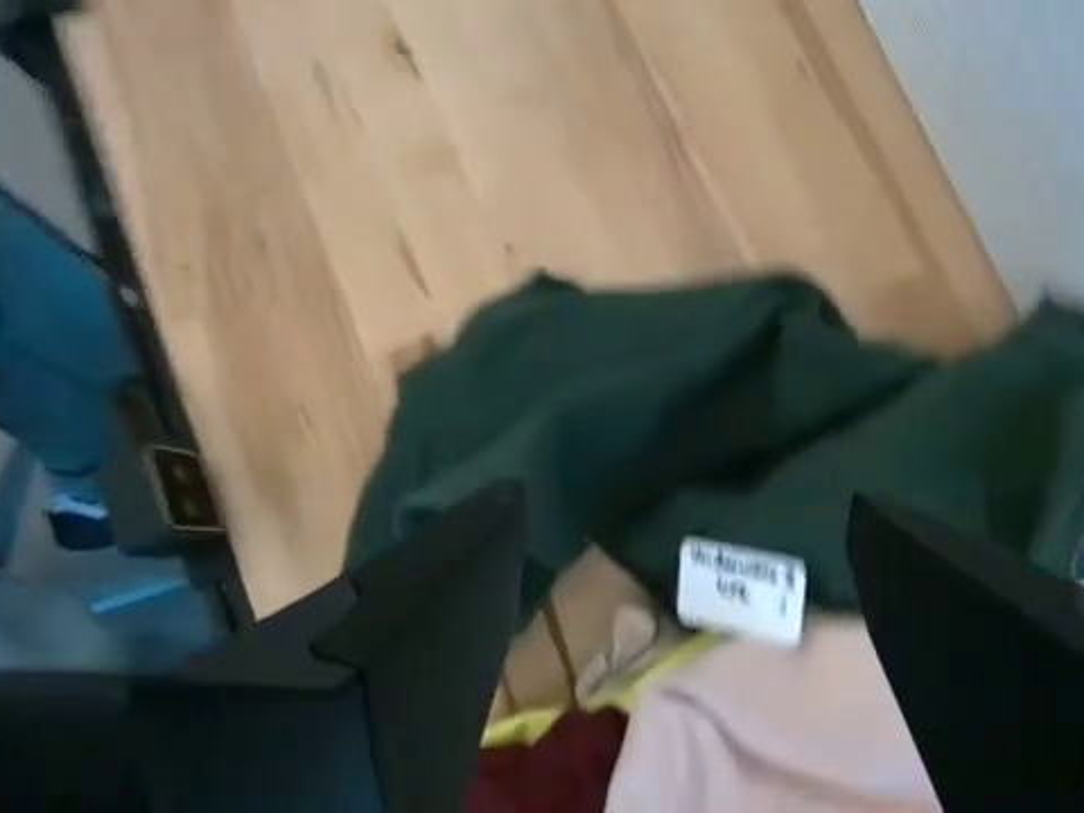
the white tag located at (741,581) grasp width (m): 0.035
the dark green garment located at (737,430) depth value (m): 0.338
the white tag located at (741,581) length (m): 0.050
camera depth of the white tag located at (741,581) (m): 0.285
